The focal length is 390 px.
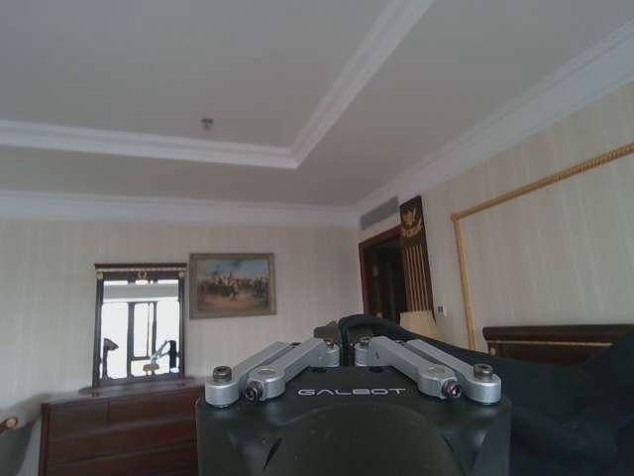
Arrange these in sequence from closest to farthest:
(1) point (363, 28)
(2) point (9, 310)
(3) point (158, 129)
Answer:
1. (1) point (363, 28)
2. (3) point (158, 129)
3. (2) point (9, 310)

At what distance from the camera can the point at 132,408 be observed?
275.1 cm

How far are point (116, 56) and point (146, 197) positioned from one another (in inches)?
70.75

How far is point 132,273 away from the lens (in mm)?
3308

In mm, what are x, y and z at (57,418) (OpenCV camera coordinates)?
(-1740, 1173, 2580)

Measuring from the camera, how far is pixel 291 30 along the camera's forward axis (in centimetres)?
176.9

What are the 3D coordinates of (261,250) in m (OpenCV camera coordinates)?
(-0.563, 0.070, 3.827)

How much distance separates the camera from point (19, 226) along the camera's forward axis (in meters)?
3.13

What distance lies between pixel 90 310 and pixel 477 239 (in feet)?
10.04

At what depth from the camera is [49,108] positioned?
2.23 meters

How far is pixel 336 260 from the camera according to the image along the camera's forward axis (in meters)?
4.11

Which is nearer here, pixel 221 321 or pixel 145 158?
pixel 145 158

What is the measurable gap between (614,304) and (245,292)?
280.8 centimetres

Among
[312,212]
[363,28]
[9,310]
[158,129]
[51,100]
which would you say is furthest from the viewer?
[312,212]

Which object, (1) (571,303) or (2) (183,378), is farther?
(2) (183,378)

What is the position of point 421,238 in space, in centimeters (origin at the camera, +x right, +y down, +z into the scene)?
(82.7, -3.8, 313.6)

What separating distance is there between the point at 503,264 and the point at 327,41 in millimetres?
1635

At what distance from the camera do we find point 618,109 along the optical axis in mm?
1784

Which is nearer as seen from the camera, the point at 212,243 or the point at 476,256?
the point at 476,256

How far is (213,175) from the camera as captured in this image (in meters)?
3.09

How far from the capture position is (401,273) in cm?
385.3

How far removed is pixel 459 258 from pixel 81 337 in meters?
3.01

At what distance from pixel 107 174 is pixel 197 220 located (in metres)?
0.92
